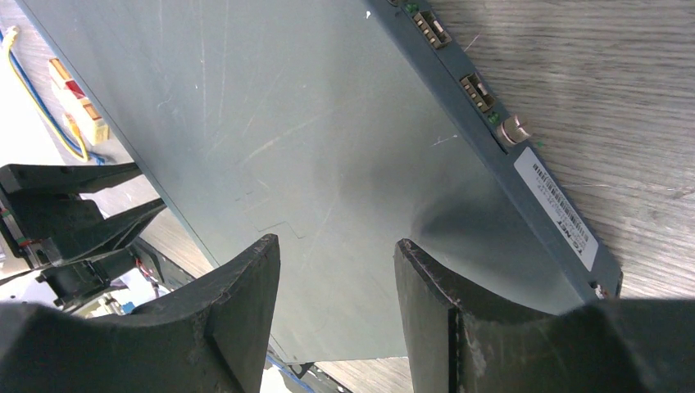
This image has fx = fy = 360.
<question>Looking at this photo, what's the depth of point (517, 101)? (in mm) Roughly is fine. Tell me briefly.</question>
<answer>The depth of point (517, 101) is 141 millimetres.</answer>
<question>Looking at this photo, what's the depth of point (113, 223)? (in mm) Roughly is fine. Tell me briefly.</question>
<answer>The depth of point (113, 223) is 318 millimetres.</answer>
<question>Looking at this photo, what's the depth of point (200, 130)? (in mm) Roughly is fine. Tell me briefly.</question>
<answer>The depth of point (200, 130) is 228 millimetres.</answer>
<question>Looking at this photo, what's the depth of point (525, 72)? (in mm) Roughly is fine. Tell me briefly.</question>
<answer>The depth of point (525, 72) is 134 millimetres.</answer>
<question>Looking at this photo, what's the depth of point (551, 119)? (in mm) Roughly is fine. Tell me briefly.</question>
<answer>The depth of point (551, 119) is 136 millimetres.</answer>
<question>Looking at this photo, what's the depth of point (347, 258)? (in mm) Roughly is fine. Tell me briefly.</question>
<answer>The depth of point (347, 258) is 193 millimetres.</answer>
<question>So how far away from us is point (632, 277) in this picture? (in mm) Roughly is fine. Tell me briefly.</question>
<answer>By my estimate, point (632, 277) is 145 millimetres from the camera.</answer>
